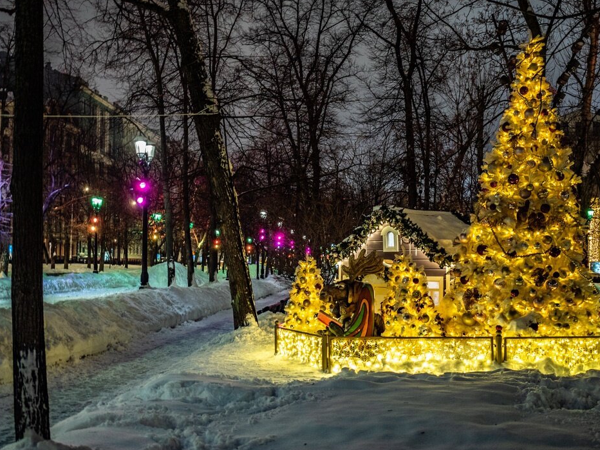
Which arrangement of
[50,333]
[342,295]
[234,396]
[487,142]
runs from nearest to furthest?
[234,396] → [342,295] → [50,333] → [487,142]

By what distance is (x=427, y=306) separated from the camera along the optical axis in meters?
10.8

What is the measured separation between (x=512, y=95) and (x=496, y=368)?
489 cm

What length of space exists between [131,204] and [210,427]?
53293mm

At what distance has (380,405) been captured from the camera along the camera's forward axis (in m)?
6.80

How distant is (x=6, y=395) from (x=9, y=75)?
89.5ft

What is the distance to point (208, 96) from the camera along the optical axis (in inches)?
597

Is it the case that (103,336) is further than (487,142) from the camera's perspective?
No

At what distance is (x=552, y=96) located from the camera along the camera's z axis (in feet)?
36.1

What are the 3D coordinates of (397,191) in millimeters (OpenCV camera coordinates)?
(4496, -1544, 28647)

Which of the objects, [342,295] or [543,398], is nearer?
[543,398]

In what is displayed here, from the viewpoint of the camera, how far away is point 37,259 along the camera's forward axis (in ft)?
20.5

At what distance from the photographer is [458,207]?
32.0 metres

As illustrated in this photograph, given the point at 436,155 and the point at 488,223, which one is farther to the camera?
the point at 436,155

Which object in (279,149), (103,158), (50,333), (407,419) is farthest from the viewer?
(103,158)

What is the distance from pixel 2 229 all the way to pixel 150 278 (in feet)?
33.0

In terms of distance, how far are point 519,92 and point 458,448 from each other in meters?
7.53

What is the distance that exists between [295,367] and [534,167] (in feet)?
17.5

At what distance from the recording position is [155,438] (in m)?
5.81

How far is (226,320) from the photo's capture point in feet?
74.0

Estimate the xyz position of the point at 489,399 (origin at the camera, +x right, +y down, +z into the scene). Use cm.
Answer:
(216, 199, 710)

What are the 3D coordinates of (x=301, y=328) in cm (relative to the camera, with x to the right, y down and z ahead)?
(3, 198, 1202)

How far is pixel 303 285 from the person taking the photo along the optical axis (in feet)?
40.0
